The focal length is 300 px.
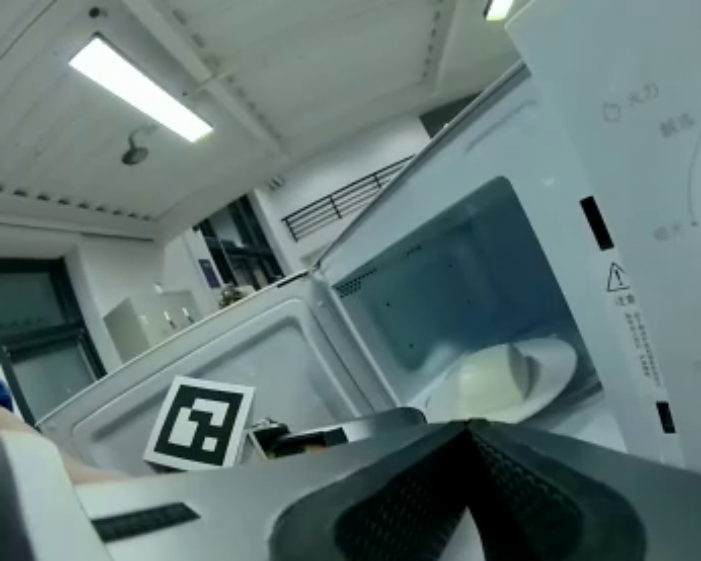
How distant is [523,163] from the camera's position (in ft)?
0.35

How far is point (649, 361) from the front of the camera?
8.5 centimetres

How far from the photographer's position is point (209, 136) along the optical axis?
297.6 cm

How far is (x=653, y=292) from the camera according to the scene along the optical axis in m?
0.06

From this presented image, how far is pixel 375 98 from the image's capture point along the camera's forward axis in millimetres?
3423

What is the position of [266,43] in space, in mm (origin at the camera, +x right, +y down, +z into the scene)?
(-758, -1731, 2087)

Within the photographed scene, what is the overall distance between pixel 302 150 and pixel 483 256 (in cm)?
355.0

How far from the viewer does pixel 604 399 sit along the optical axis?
0.520 feet

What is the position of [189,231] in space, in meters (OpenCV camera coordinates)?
(-2.529, -0.720, 4.908)

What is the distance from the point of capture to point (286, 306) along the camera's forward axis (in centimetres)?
36.5

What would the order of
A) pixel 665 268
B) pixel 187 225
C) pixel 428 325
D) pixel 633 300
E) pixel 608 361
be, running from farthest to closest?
pixel 187 225
pixel 428 325
pixel 608 361
pixel 633 300
pixel 665 268

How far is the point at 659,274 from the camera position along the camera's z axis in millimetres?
55

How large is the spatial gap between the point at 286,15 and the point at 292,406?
8.330 feet

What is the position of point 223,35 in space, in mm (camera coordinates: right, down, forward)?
(-994, -1611, 1860)

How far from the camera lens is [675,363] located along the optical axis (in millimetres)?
59

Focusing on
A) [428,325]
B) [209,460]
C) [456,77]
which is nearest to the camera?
[209,460]

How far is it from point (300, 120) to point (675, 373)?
3.80 meters

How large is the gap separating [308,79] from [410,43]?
3.404ft

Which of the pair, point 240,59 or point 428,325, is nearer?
point 428,325

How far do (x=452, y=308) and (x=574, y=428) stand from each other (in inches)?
11.73

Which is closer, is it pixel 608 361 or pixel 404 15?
pixel 608 361

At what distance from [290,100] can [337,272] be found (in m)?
3.17

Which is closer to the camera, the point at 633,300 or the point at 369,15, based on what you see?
the point at 633,300
